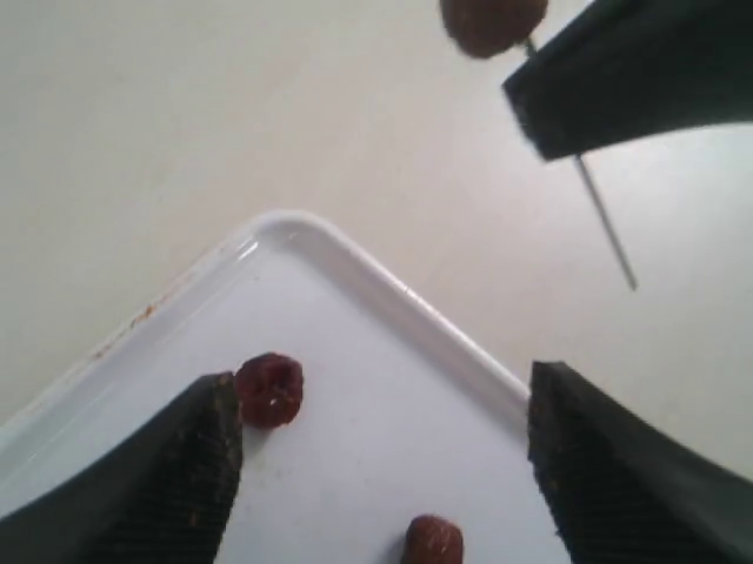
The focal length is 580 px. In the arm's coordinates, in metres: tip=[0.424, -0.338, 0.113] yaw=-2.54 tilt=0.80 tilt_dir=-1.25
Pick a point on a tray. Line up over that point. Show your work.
Tray: at (408, 428)
Going straight down, the gripper lands at: (289, 455)
Offset right in the image ≈ 0.051 m
Offset up in the image ≈ 0.012 m
Image right, in the arm's axes = (cos(yaw), sin(yaw)) = (cos(-2.54), sin(-2.54)) = (-0.824, -0.566)
Image up, in the arm's axes = (-sin(yaw), cos(yaw)) = (0.566, -0.824)
Move = offset right × image right + offset up × image up = 0.051 × (-0.824, -0.566) + 0.012 × (0.566, -0.824) = (-0.035, -0.039) m
New position = tip + move = (0.424, -0.338) + (-0.035, -0.039) = (0.389, -0.377) m
Distance to move = √((-0.035)² + (-0.039)²) = 0.052 m
Lined up before the move (within 0.02 m)? 0.052 ≥ 0.02, so no
